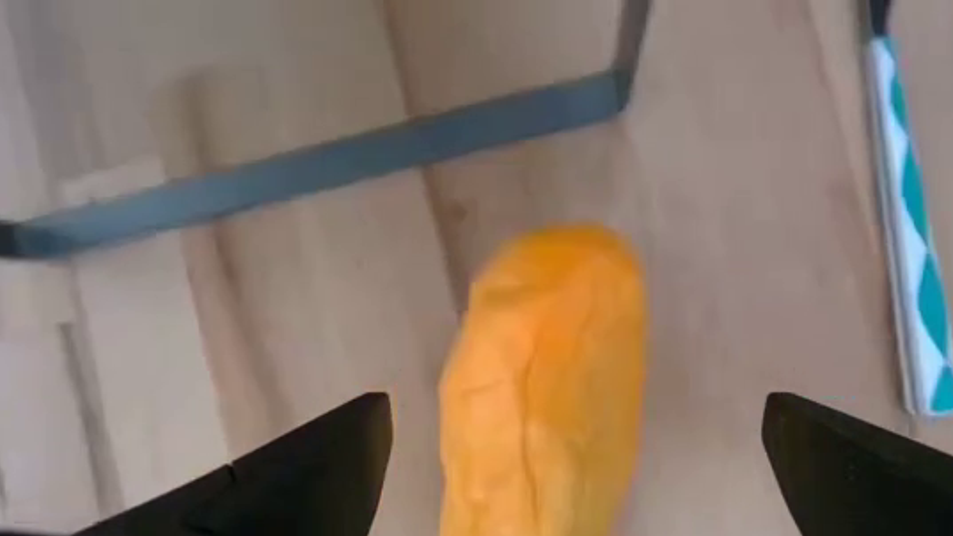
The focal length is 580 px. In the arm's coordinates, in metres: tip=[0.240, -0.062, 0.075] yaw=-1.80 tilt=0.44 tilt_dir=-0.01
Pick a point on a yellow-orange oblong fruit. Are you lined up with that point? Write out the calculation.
Yellow-orange oblong fruit: at (543, 416)
Where the gripper would land: (585, 411)
Offset right in the image: about -0.010 m
Offset up in the image: about 0.000 m
Image right, in the arm's axes = (cos(yaw), sin(yaw)) = (cos(-1.80), sin(-1.80)) = (-0.227, -0.974)
Image up, in the arm's axes = (-sin(yaw), cos(yaw)) = (0.974, -0.227)
Move = offset right * image right + offset up * image up = -0.010 * (-0.227, -0.974) + 0.000 * (0.974, -0.227) = (0.002, 0.010) m
New position = tip + move = (0.240, -0.062) + (0.002, 0.010) = (0.242, -0.052) m
Distance to move = sqrt(0.002^2 + 0.010^2) = 0.010 m
Lined up (within 0.02 m)? 0.010 < 0.02, so yes
